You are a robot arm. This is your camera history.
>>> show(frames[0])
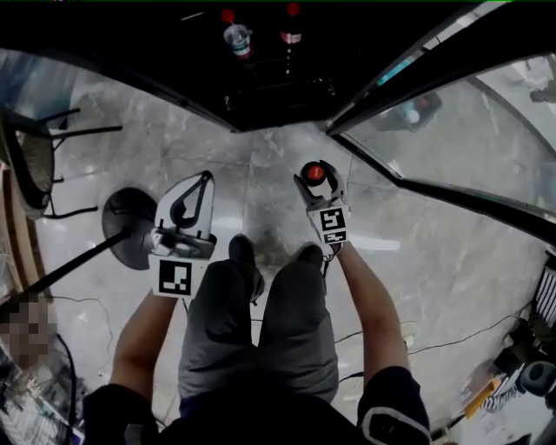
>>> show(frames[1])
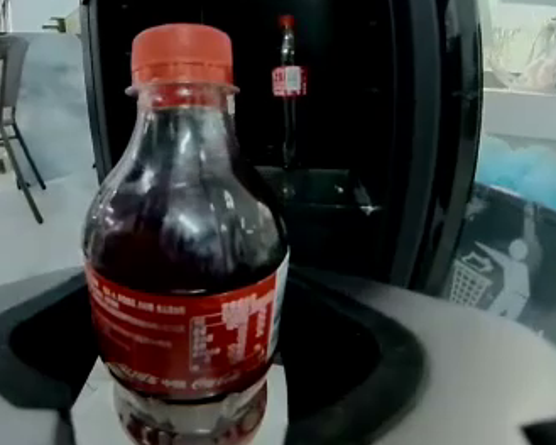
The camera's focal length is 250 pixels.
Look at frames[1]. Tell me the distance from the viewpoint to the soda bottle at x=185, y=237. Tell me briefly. Looks like 60 millimeters.
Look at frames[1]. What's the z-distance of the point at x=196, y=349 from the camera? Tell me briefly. About 67 millimeters.
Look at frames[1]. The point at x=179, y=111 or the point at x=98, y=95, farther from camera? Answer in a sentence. The point at x=98, y=95 is the more distant one.
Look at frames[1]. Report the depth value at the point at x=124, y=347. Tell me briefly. Close to 65 millimeters.
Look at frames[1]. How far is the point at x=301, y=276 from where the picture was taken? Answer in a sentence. The camera is 91 millimeters from the point at x=301, y=276.
